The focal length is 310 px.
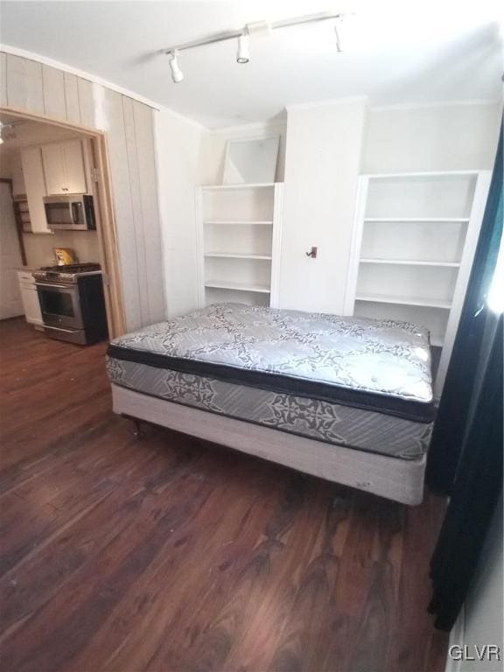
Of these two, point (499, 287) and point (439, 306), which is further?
point (439, 306)

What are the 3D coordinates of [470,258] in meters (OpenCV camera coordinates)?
(1.66, -0.59, 2.37)

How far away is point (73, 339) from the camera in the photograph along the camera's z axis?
3.85 meters

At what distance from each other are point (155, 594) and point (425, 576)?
1114mm

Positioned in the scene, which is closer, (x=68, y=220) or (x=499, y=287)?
(x=499, y=287)

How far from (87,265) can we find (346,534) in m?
4.19

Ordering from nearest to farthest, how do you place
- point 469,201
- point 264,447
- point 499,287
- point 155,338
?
point 499,287
point 264,447
point 155,338
point 469,201

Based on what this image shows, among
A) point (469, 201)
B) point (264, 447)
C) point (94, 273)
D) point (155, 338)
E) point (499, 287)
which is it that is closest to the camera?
point (499, 287)

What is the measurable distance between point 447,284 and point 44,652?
3314 mm

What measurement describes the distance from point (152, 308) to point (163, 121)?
1.70 m

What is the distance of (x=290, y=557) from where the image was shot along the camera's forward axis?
1374 mm

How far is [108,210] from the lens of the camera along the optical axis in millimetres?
2510

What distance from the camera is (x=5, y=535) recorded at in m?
1.45

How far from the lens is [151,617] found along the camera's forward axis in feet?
3.79

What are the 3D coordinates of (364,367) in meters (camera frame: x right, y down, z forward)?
(0.56, 0.16, 1.54)

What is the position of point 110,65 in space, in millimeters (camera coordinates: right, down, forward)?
(-924, -1771, 2037)

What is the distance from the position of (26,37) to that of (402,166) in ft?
8.97

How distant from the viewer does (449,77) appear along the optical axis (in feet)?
6.88

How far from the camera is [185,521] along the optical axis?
5.08 ft

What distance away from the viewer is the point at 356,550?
141cm

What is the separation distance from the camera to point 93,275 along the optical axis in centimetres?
383

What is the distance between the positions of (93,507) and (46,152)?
13.7 feet

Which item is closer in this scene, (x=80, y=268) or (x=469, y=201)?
(x=469, y=201)
